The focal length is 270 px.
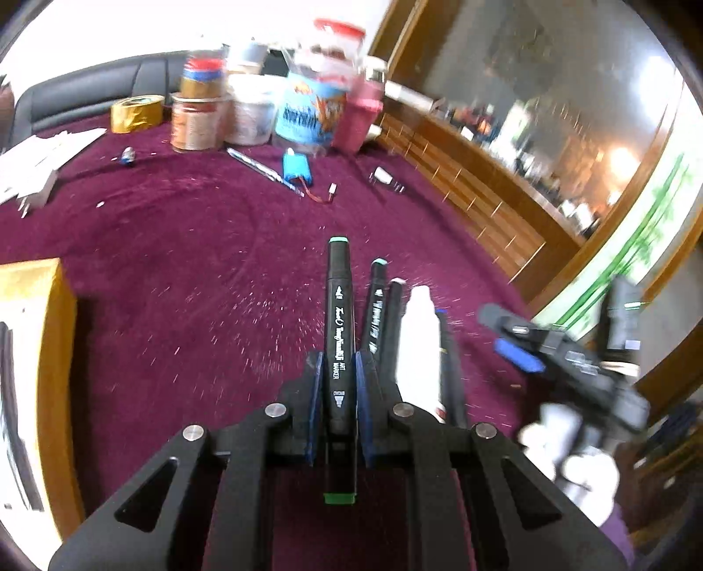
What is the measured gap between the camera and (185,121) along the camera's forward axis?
26.0 cm

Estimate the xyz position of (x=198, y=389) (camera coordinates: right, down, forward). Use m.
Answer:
(-0.083, 0.060, 0.139)

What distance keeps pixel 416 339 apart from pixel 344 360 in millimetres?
87

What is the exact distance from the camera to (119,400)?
4.43 inches

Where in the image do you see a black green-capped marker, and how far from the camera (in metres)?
(337, 334), 0.123 metres

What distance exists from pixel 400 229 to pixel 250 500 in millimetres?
319

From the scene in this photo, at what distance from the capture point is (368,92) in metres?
0.354

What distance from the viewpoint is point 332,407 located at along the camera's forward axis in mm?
104

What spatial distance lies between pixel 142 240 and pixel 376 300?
0.683 ft

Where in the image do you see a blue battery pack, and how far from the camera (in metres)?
[295,169], 0.310 metres

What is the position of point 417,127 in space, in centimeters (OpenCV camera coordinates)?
(34.0, -69.6, 97.7)

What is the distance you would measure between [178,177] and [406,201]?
314mm

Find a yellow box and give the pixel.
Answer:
(31, 374)

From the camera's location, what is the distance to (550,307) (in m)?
0.784

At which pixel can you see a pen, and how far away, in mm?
[259,167], 307 mm

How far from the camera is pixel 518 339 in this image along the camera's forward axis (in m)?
0.149

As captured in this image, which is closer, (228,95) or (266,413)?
(266,413)

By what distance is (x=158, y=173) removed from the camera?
0.838ft

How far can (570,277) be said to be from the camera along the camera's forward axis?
2.106ft

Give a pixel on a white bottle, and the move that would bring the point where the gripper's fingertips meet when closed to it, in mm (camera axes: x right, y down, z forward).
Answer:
[418, 347], offset (56, 6, 50)

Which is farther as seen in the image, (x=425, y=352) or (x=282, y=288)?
(x=282, y=288)

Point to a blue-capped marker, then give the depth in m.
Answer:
[453,378], 0.189 m

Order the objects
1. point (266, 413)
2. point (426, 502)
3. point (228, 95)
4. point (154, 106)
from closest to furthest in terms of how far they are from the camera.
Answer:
point (426, 502) < point (266, 413) < point (228, 95) < point (154, 106)
